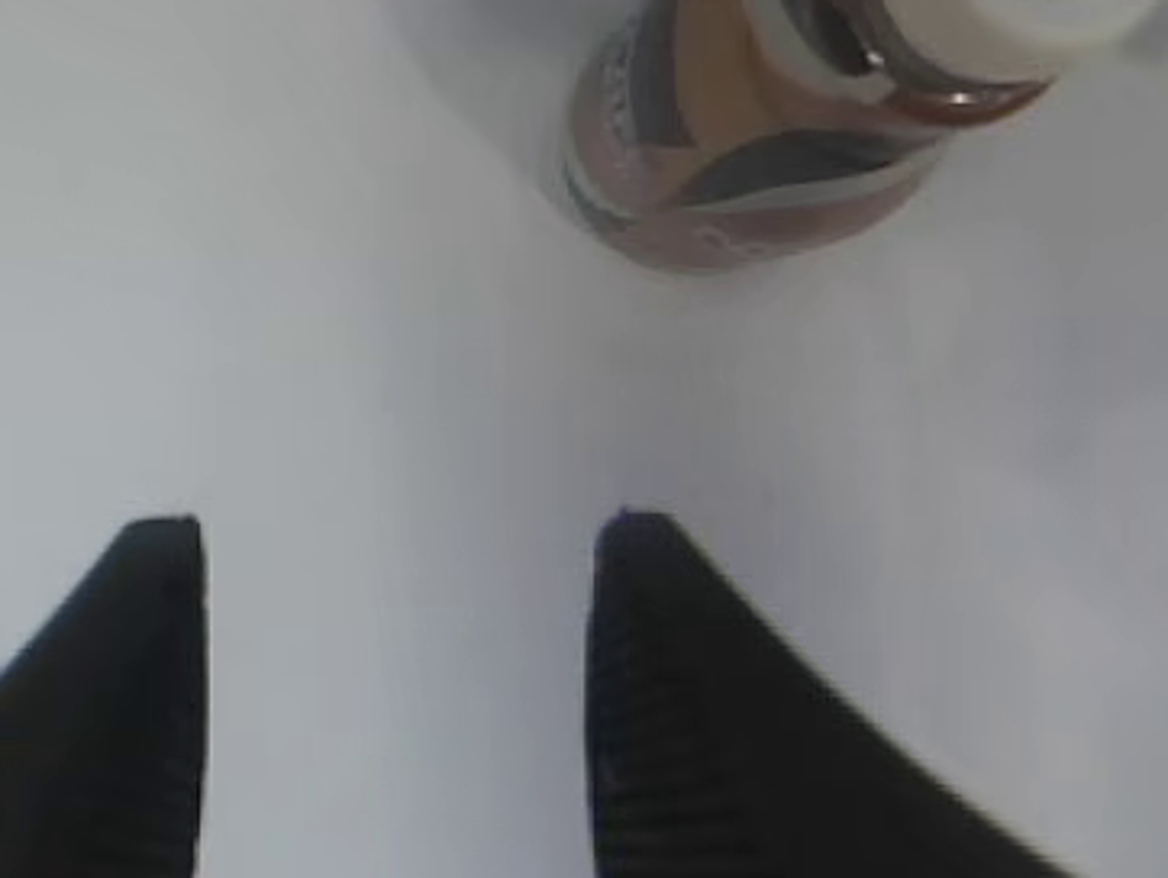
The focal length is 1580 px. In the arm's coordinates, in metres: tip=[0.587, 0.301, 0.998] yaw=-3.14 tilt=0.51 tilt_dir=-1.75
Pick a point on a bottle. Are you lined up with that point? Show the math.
Bottle: at (772, 104)
Where the gripper would land: (276, 494)
Gap right in the image ≈ 0.072 m
Gap up in the image ≈ 0.066 m
Image right, in the arm's axes = (cos(yaw), sin(yaw)) = (cos(-3.14), sin(-3.14)) = (-1.000, -0.002)
Image up, in the arm's axes = (-sin(yaw), cos(yaw)) = (0.002, -1.000)
Move = gap right × image right + gap up × image up = 0.072 × (-1.000, -0.002) + 0.066 × (0.002, -1.000) = (-0.072, -0.066) m
Target = tip + move = (0.587, 0.301) + (-0.072, -0.066) = (0.515, 0.235) m
Distance to move = √((-0.072)² + (-0.066)²) = 0.098 m
Lined up (within 0.02 m)? 0.098 ≥ 0.02, so no
